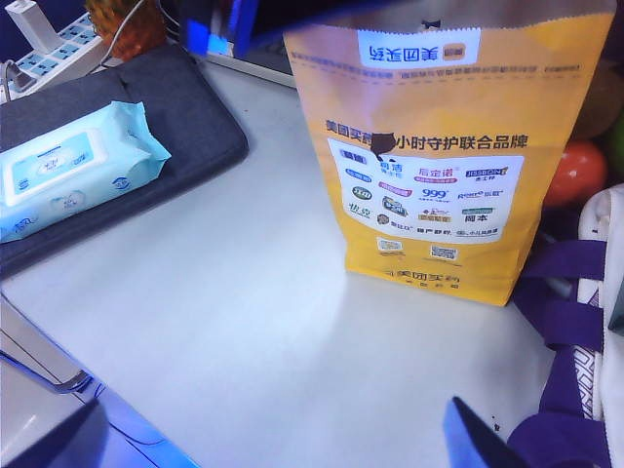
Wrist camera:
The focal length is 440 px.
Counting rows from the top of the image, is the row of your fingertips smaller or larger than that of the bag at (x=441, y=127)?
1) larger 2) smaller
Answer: 1
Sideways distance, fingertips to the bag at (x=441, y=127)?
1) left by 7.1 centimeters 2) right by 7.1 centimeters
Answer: 2
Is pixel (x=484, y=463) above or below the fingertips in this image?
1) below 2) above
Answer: 1
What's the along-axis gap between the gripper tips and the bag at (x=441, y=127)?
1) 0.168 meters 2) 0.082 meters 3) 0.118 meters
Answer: 1
